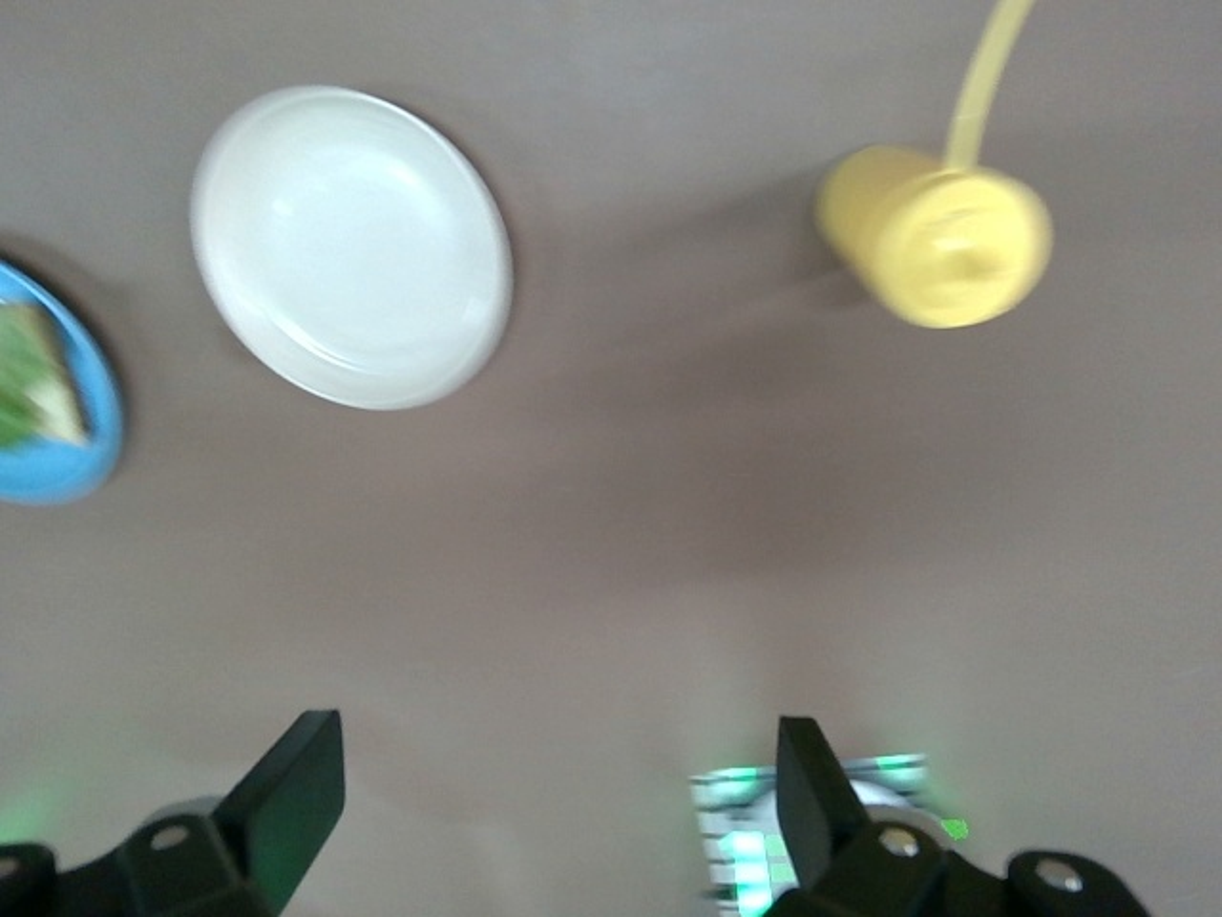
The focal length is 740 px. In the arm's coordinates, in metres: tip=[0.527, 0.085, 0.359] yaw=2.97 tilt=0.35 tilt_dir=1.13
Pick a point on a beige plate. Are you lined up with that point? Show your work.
Beige plate: at (352, 249)
Spot straight below the gripper: (644, 313)
Offset right in the image ≈ -0.192 m
Offset up in the image ≈ 0.042 m
Image right, in the arm's axes = (cos(yaw), sin(yaw)) = (cos(2.97), sin(2.97)) = (-0.985, 0.171)
Image up, in the arm's axes = (-sin(yaw), cos(yaw)) = (-0.171, -0.985)
Move = offset right * image right + offset up * image up = -0.192 * (-0.985, 0.171) + 0.042 * (-0.171, -0.985) = (0.182, -0.074) m
Target = tip + move = (0.527, 0.085) + (0.182, -0.074) = (0.709, 0.011) m
Distance to move = sqrt(0.182^2 + (-0.074)^2) = 0.196 m
Lined up (within 0.02 m)? 0.196 >= 0.02, so no
